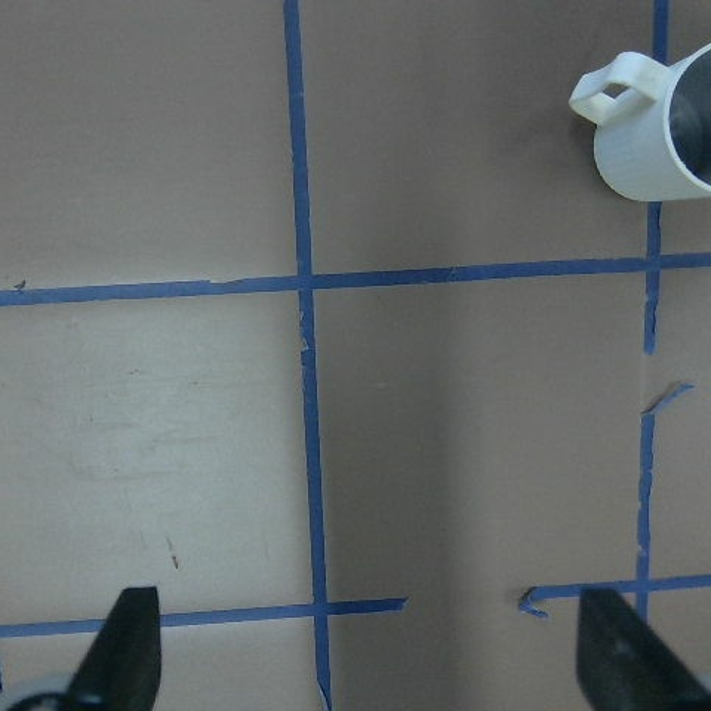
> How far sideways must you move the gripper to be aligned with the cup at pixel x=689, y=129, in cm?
23.8 cm to the right.
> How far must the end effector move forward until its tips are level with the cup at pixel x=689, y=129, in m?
Approx. 0.320 m.
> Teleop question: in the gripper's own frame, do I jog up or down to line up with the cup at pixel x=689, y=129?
Up.
